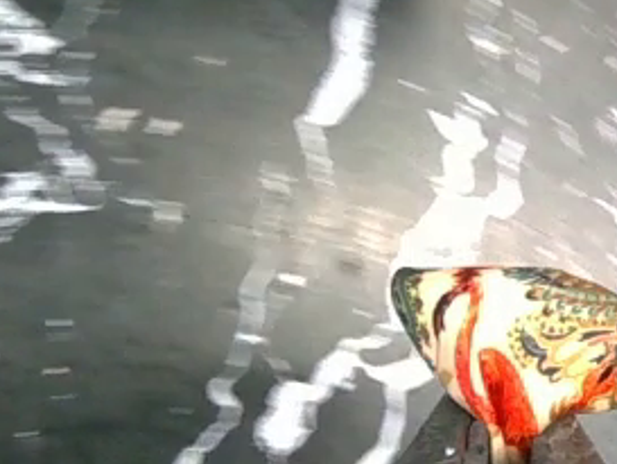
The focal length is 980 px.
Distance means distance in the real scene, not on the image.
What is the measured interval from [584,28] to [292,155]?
97 millimetres

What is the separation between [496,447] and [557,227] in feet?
0.557

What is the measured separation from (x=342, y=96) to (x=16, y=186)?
0.290 ft

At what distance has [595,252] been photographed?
28.7 centimetres

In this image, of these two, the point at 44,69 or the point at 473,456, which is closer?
the point at 473,456

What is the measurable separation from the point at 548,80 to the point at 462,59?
27 millimetres

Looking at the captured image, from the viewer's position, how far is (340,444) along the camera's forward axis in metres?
0.275

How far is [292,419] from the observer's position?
275 millimetres

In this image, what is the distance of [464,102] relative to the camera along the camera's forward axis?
28.8 cm

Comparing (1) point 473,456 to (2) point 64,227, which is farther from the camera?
(2) point 64,227

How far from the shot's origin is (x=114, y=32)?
0.282m

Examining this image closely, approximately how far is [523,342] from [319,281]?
0.135 meters

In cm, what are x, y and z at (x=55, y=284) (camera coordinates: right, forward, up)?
(-6.4, 27.4, -1.4)

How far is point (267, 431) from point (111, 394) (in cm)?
4.1

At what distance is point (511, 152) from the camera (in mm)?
288

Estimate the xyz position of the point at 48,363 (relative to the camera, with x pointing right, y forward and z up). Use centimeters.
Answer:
(-6.5, 27.2, -3.4)

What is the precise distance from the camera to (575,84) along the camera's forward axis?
291 mm

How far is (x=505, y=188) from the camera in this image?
0.939 feet

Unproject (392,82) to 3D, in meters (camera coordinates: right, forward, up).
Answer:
(0.025, 0.287, 0.043)

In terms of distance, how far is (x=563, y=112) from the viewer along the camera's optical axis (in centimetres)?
29.0

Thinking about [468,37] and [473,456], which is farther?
[468,37]
